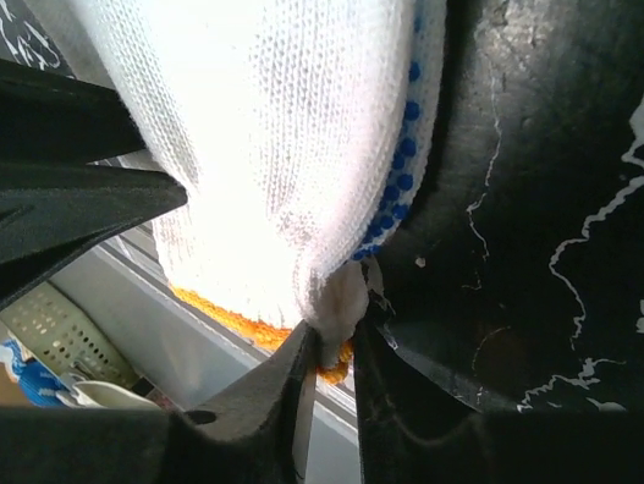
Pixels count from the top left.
How far do you reckon the spot at pixel column 259, row 408 is from the spot at pixel column 117, row 60, in cm? No need to be exact. Format: JSON

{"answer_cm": 8}

Estimate the true distance between the spot at pixel column 497, row 43 and the spot at pixel column 589, row 171. Answer in cm. No need to be exact. Format: JSON

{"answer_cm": 2}

How do the spot at pixel column 259, row 408 and the spot at pixel column 117, row 60 compare, which is closer to the camera? Format: JSON

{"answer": "spot at pixel column 259, row 408"}

Out of the spot at pixel column 589, row 171 and the spot at pixel column 160, row 73, which one is the farther away? Format: JSON

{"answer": "spot at pixel column 160, row 73"}

Report the depth value at the spot at pixel column 497, row 43. Answer in cm. No need to be exact. Format: JSON

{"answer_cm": 7}

How far off is the spot at pixel column 499, row 215 from whoever took this picture, in cm? No need to be exact. Format: JSON

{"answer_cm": 9}

Depth estimate for the spot at pixel column 643, row 335, please. Answer in cm. No need to be exact. Format: JSON

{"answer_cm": 8}

